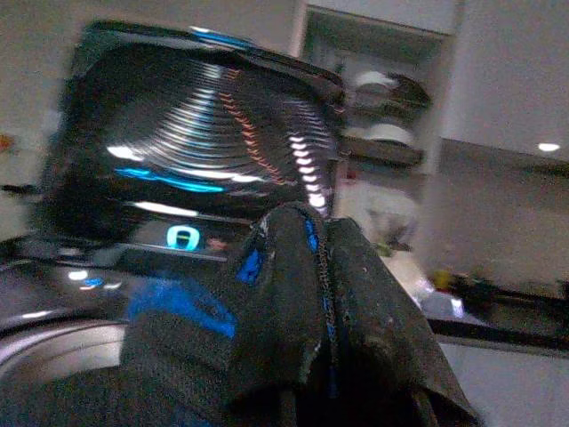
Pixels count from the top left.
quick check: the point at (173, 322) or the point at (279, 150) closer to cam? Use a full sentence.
Weighing the point at (173, 322) against the point at (279, 150) for camera distance, the nearer is the point at (173, 322).
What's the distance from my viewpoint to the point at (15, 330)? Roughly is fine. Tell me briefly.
The camera depth at the point at (15, 330) is 48 centimetres.
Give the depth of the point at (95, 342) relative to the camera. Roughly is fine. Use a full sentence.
The distance from the camera to the point at (95, 342) is 55 centimetres.
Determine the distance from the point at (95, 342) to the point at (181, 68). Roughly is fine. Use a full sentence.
The 3D distance between the point at (95, 342) and the point at (181, 68) comes to 44 centimetres.
